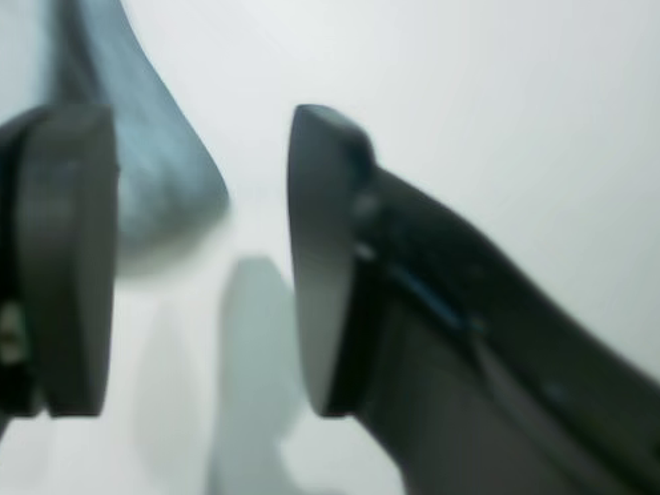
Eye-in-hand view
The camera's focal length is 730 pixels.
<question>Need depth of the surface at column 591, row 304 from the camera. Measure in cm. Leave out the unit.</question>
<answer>19.7</answer>
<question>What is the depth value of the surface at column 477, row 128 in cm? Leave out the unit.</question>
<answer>19.8</answer>
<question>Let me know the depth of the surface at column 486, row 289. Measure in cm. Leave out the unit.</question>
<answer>7.9</answer>
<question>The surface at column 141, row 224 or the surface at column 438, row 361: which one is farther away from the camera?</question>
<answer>surface at column 141, row 224</answer>
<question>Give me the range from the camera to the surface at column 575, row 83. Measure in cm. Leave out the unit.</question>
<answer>19.7</answer>
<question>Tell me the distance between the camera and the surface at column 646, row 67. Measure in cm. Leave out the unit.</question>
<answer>19.6</answer>
